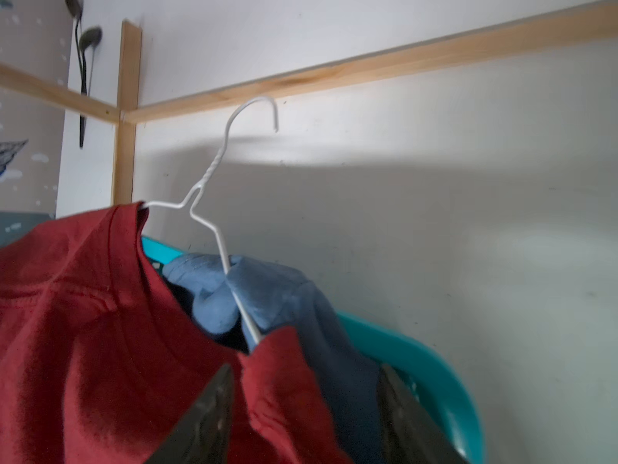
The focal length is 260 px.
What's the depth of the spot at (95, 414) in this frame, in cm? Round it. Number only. 14
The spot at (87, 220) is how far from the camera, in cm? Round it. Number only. 22
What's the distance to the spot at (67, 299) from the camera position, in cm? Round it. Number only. 17
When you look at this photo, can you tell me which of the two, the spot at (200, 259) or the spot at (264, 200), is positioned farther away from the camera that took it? spot at (264, 200)
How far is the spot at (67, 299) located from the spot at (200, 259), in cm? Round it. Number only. 10
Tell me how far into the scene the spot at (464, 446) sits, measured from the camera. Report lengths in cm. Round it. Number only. 10
